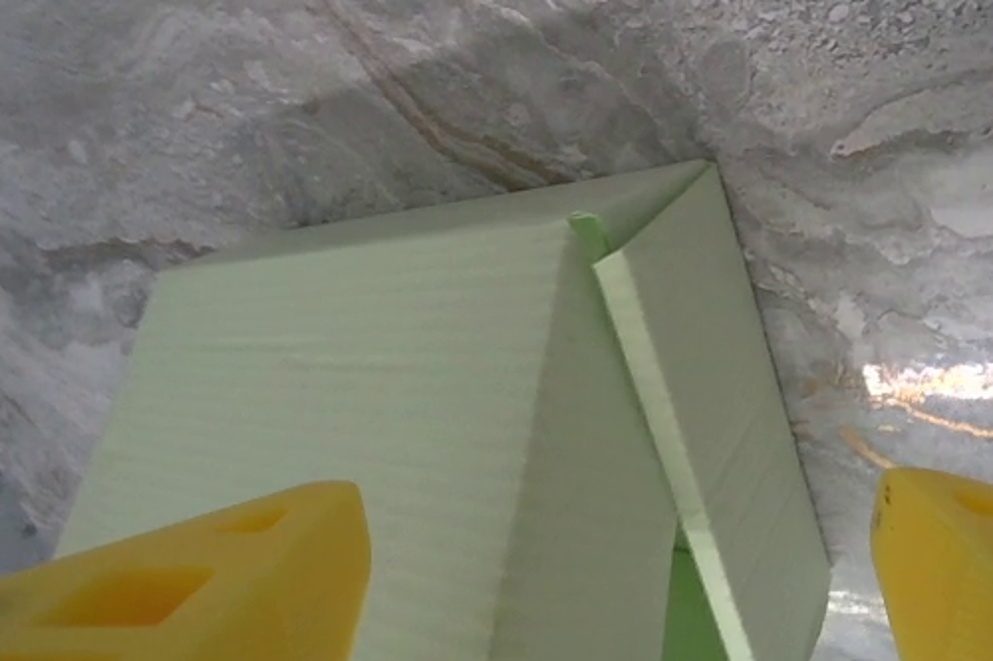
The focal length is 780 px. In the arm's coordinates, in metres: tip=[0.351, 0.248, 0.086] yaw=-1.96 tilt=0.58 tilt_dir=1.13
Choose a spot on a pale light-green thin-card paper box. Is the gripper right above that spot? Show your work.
Pale light-green thin-card paper box: pixel (535, 374)
Where the gripper would land: (817, 273)
Gap right in the image ≈ -0.022 m
Gap up in the image ≈ 0.004 m
Image right, in the arm's axes = (cos(yaw), sin(yaw)) = (cos(-1.96), sin(-1.96)) = (-0.379, -0.925)
Image up, in the arm's axes = (-sin(yaw), cos(yaw)) = (0.925, -0.379)
Move = gap right * image right + gap up * image up = -0.022 * (-0.379, -0.925) + 0.004 * (0.925, -0.379) = (0.012, 0.019) m
New position = tip + move = (0.351, 0.248) + (0.012, 0.019) = (0.363, 0.267) m
Distance to move = sqrt(0.012^2 + 0.019^2) = 0.022 m
Lined up (within 0.02 m)? 0.022 >= 0.02, so no
